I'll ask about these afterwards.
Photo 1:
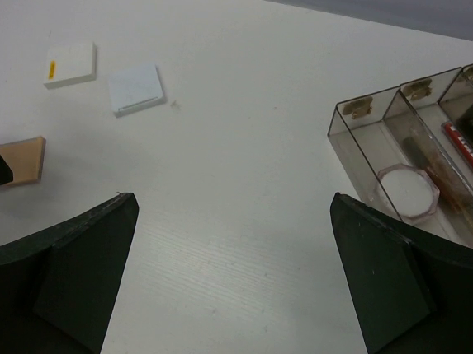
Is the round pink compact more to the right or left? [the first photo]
Right.

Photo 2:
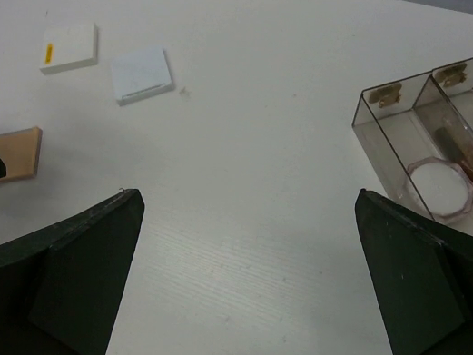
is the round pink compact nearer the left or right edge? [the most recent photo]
Right.

